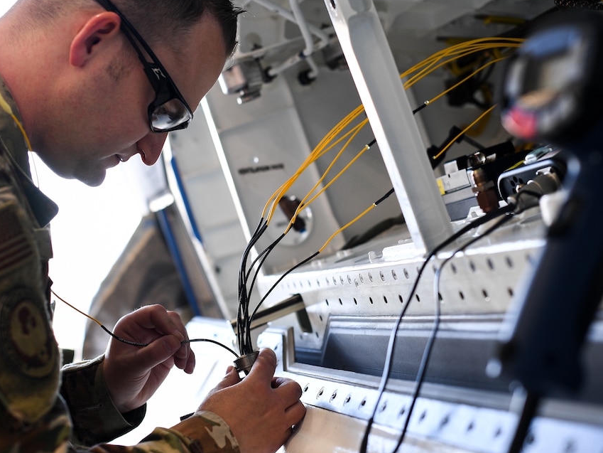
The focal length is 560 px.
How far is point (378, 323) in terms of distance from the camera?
1.09 m

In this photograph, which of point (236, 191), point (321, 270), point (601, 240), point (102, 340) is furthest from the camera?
point (102, 340)

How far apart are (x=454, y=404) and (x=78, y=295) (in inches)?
114

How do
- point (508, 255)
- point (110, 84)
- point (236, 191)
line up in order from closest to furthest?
point (508, 255) → point (110, 84) → point (236, 191)

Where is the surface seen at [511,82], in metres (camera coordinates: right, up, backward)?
(0.18, 0.13, -0.48)

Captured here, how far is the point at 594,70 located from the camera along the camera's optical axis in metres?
0.42

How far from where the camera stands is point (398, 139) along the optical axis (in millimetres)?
1039

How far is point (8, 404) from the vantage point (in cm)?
70

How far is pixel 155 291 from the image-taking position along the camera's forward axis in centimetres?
359

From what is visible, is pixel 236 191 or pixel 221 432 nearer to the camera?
pixel 221 432

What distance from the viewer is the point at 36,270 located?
2.58ft

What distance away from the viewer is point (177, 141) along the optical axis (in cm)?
256

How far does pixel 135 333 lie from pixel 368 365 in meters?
0.56

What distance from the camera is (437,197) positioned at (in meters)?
1.04

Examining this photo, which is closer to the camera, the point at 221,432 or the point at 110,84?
the point at 221,432

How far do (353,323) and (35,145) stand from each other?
75cm

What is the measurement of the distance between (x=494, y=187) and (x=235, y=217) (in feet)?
5.32

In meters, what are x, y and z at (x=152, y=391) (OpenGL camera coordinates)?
(-0.35, -0.39, -1.33)

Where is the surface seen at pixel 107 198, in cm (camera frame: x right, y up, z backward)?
(-113, 16, -329)

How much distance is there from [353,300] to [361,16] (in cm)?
57

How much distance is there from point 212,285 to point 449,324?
1.83m

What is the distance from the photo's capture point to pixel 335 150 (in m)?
2.33

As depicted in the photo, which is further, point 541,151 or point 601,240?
point 541,151
